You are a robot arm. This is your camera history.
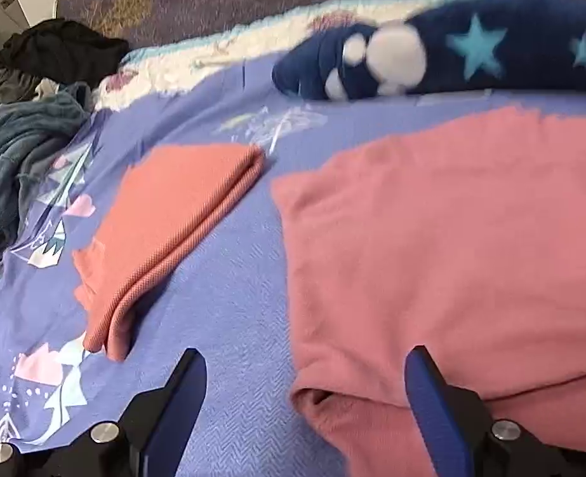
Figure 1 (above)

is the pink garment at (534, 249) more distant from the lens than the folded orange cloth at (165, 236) No
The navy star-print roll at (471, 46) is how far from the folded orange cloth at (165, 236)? 29.1 centimetres
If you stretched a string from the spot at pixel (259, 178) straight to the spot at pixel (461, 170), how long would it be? 14.3 centimetres
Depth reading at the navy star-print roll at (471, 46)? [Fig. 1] 27.9 centimetres
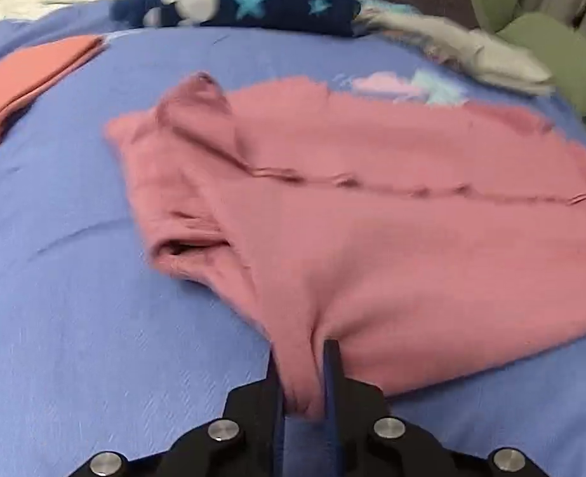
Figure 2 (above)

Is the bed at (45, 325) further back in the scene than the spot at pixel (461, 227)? No
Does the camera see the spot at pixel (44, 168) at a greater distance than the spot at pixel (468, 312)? Yes
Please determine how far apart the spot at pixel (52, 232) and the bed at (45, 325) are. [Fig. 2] 6.1 centimetres
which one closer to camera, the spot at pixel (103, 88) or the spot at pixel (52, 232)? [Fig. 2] The spot at pixel (52, 232)
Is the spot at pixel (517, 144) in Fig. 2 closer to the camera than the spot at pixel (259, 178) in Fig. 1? No
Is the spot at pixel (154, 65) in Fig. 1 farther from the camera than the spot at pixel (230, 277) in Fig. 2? Yes
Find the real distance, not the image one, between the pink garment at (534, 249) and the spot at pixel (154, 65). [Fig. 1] 89.5 centimetres
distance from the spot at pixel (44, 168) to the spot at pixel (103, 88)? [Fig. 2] 11.4 centimetres
